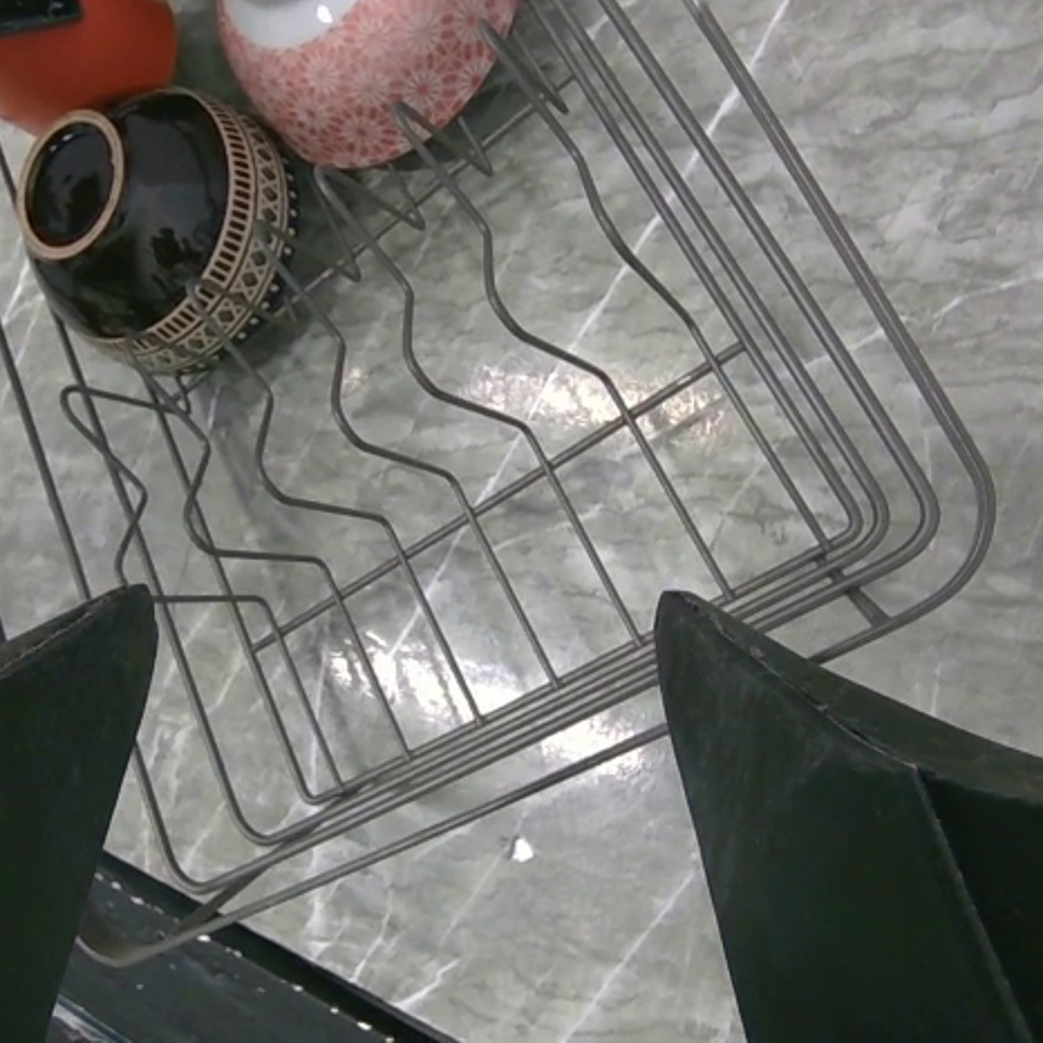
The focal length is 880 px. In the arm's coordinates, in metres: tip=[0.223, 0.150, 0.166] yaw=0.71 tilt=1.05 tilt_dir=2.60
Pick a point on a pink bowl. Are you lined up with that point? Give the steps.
Pink bowl: at (327, 45)
Spot straight below the gripper: (656, 599)
Error right in the picture ~ -0.081 m
Error up in the picture ~ 0.177 m
Picture right, in the arm's axes = (cos(yaw), sin(yaw)) = (cos(0.71), sin(0.71)) = (0.758, 0.652)
Picture up, in the arm's axes = (-sin(yaw), cos(yaw)) = (-0.652, 0.758)
Move = error right * picture right + error up * picture up = -0.081 * (0.758, 0.652) + 0.177 * (-0.652, 0.758) = (-0.177, 0.081) m
Target = tip + move = (0.223, 0.150) + (-0.177, 0.081) = (0.046, 0.231) m
Distance to move = sqrt((-0.177)**2 + 0.081**2) = 0.195 m
Lined up (within 0.02 m)? 0.195 >= 0.02, so no
